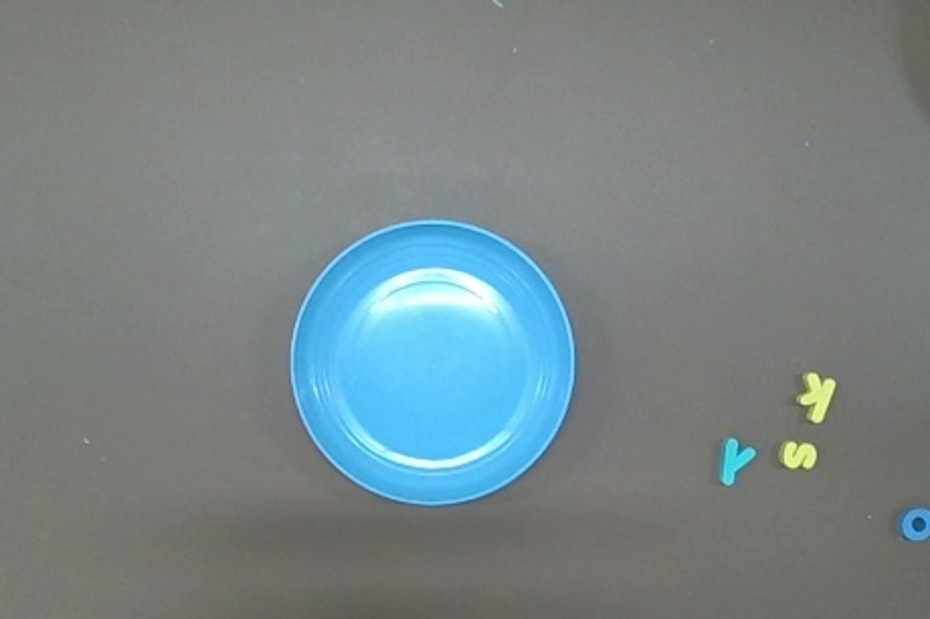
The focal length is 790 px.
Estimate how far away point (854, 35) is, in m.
0.541
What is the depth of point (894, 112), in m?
0.548
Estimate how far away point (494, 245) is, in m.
0.539
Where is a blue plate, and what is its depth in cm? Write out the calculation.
Location: (431, 348)
Edge pixels: (432, 221), (432, 504)
Size in pixels = 504 - 221 = 283 px
Physical size ≈ 19.8 cm
Distance from the camera = focal length * physical size / size in pixels = 790 * 19.8 / 283 = 55.3 cm
